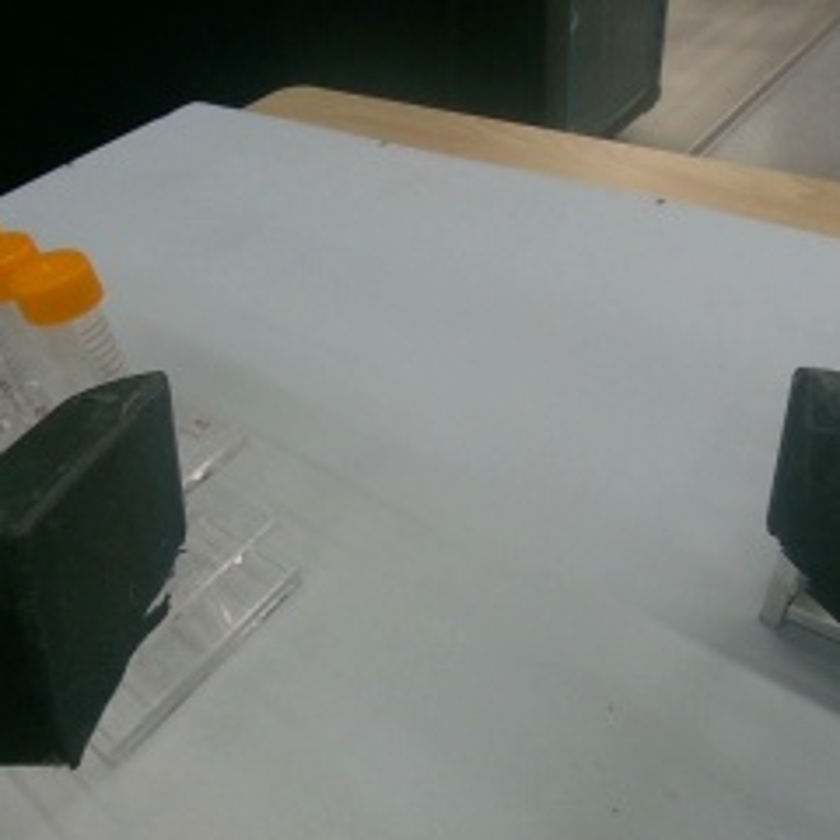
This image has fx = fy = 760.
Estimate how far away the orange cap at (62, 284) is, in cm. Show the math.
Physical size: about 2.1 cm
Opposite edges: (19, 306), (94, 268)
Size in pixels = sqrt((94 - 19)^2 + (306 - 268)^2) = 84 px
Distance from the camera = focal length * physical size / size in pixels = 760 * 2.1 / 84 = 19.0 cm
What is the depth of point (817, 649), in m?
0.225
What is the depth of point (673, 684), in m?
0.222
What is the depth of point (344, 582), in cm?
26.1
